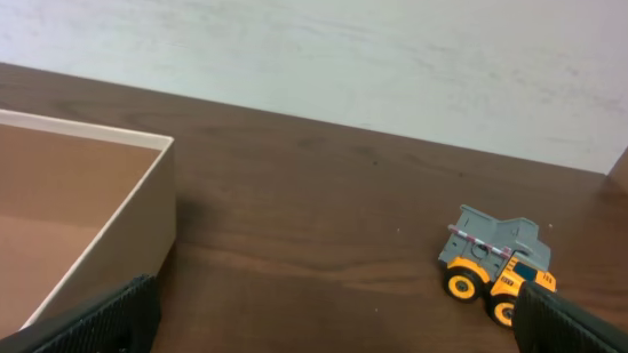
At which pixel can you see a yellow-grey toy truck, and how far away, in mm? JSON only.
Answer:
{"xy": [499, 263], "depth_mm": 303}

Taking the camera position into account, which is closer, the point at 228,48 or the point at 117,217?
the point at 117,217

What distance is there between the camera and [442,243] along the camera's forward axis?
0.40m

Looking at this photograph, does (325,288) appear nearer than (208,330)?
No

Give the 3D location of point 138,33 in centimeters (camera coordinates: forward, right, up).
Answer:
(55.1, -25.6, 21.0)

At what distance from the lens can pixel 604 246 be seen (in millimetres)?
448

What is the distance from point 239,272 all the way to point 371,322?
0.385 ft

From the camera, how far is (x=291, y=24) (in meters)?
0.53

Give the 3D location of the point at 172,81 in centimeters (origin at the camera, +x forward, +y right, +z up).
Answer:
(58.8, -22.1, 14.9)

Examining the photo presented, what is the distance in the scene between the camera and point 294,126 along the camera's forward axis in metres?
0.58

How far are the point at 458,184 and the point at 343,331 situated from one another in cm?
31.2

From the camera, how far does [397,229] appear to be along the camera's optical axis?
1.332 feet

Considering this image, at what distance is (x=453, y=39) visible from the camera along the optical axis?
0.53 metres

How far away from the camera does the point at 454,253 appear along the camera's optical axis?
12.86 inches

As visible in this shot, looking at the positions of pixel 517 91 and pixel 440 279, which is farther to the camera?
pixel 517 91

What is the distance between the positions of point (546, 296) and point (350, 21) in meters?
0.51

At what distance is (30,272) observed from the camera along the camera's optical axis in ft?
0.93

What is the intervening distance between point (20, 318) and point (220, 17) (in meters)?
0.43
